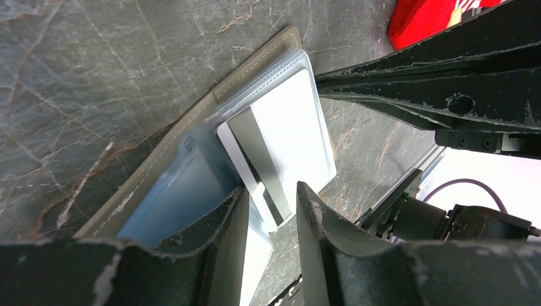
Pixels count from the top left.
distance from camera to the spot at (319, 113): 156 millimeters
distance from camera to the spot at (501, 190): 572 millimeters
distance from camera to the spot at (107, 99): 91 millimeters
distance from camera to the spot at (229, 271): 83 millimeters
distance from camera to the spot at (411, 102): 127 millimeters
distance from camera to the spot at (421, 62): 121 millimeters
